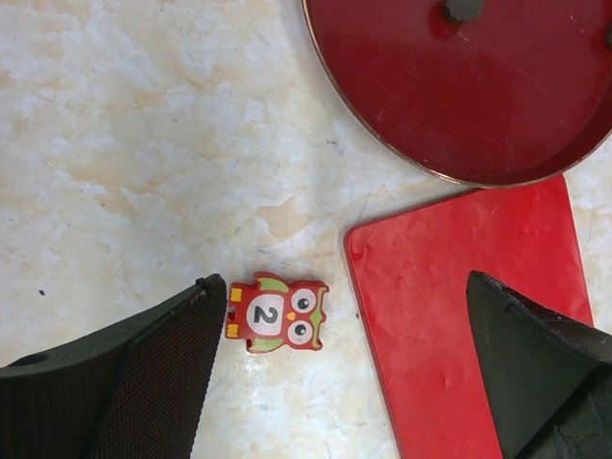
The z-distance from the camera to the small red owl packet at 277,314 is 29 centimetres.
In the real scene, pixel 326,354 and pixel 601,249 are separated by 27 centimetres, point to point.
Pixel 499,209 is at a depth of 33 centimetres.
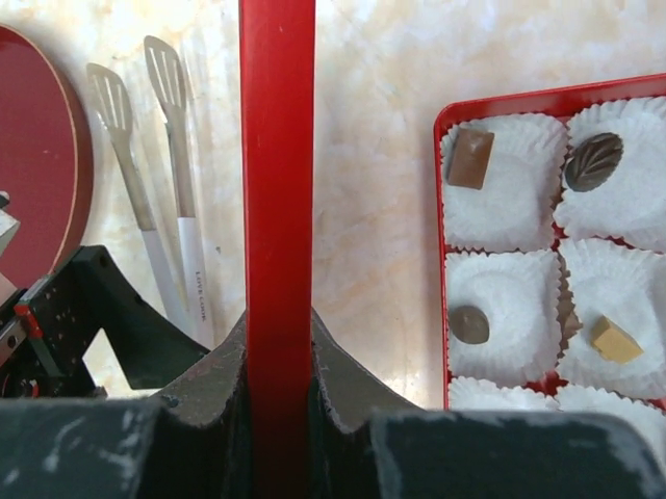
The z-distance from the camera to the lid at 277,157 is 7 centimetres.
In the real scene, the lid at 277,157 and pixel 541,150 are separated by 26 centimetres, point to point.
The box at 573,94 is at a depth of 27 centimetres.
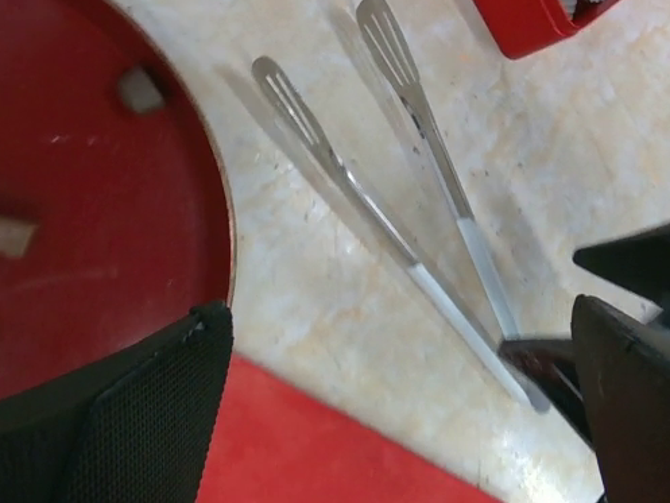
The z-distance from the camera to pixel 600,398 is 12 centimetres.
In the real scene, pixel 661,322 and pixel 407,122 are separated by 20 centimetres, point to point.
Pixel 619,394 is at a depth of 11 centimetres.
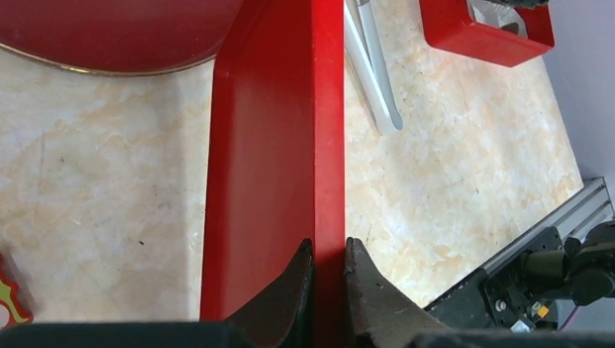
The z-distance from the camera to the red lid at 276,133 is 17 centimetres.
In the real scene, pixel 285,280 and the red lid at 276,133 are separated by 8 centimetres, point to point.
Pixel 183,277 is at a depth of 33 centimetres.
